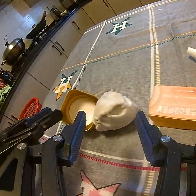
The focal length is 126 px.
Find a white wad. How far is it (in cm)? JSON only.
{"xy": [114, 113], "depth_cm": 15.4}
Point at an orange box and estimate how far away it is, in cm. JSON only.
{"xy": [189, 108], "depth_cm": 12.5}
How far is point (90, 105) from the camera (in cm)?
21.6
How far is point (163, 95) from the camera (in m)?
0.16
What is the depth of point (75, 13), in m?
1.36
